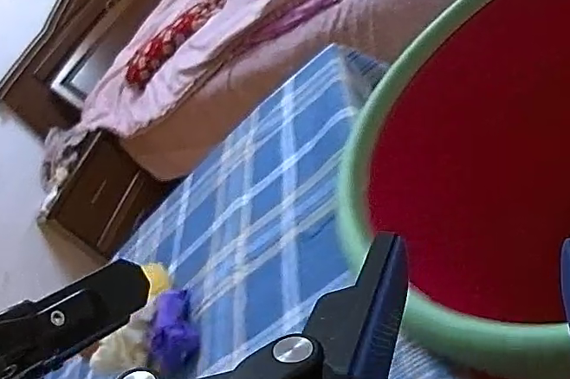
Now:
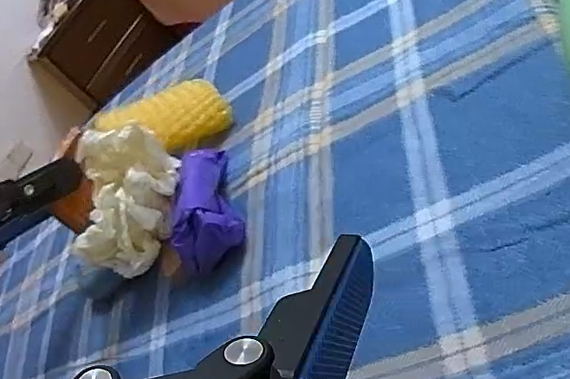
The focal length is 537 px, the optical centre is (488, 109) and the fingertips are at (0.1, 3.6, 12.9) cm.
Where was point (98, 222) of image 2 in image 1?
[105, 343]
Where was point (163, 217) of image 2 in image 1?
[145, 334]
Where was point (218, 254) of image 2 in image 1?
[183, 355]
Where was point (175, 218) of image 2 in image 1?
[153, 334]
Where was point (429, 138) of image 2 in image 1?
[295, 267]
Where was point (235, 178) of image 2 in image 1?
[194, 307]
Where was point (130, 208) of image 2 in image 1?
[125, 331]
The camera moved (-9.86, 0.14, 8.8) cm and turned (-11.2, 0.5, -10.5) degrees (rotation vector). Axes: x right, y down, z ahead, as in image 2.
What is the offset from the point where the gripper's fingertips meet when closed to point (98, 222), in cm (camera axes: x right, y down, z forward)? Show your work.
In image 1: (105, 343)
Lens distortion: too large to triangulate
Depth by eye ≈ 19.4 cm
Right of the camera ≈ -17.9 cm
Down from the camera ≈ 5.2 cm
Offset = (right, down, depth) − fingertips = (-17.9, 5.2, 19.4) − (0.1, 3.6, 12.9) = (-18.0, 1.6, 6.5) cm
Would the fingertips close on that exact spot? no
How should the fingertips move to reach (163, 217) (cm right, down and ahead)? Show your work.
In image 1: (145, 334)
Lens distortion: too large to triangulate
Depth by eye ≈ 19.9 cm
Right of the camera ≈ -14.1 cm
Down from the camera ≈ 4.7 cm
Offset = (right, down, depth) − fingertips = (-14.1, 4.7, 19.9) − (0.1, 3.6, 12.9) = (-14.2, 1.1, 7.0) cm
Would the fingertips close on that exact spot? no
